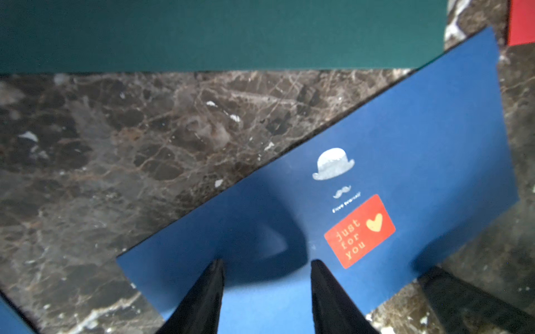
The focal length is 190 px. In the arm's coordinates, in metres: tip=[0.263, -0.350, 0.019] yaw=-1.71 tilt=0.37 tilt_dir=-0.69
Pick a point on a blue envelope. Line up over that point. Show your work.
Blue envelope: at (418, 150)
Spot straight below the gripper: (261, 263)
Error right in the picture ≈ 0.089 m
Error up in the picture ≈ 0.054 m
Picture right, in the arm's axes = (cos(yaw), sin(yaw)) = (cos(-1.71), sin(-1.71)) = (-0.139, -0.990)
Picture up, in the arm's axes = (-sin(yaw), cos(yaw)) = (0.990, -0.139)
Move = error right * picture right + error up * picture up = 0.089 * (-0.139, -0.990) + 0.054 * (0.990, -0.139) = (0.041, -0.096) m
New position = tip + move = (0.263, -0.350) + (0.041, -0.096) = (0.304, -0.446) m
Length of the move = sqrt(0.041^2 + (-0.096)^2) = 0.104 m
Lined up already (within 0.02 m)? 0.104 >= 0.02, so no
